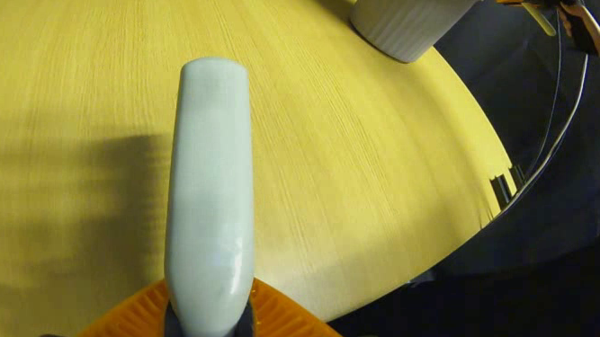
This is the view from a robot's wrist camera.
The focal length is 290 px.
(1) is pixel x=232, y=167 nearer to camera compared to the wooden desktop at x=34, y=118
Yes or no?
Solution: Yes.
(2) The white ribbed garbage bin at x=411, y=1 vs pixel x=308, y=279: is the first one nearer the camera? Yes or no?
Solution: No.
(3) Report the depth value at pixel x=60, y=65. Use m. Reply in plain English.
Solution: Relative to the camera, pixel x=60, y=65 sits at a depth of 0.216 meters.
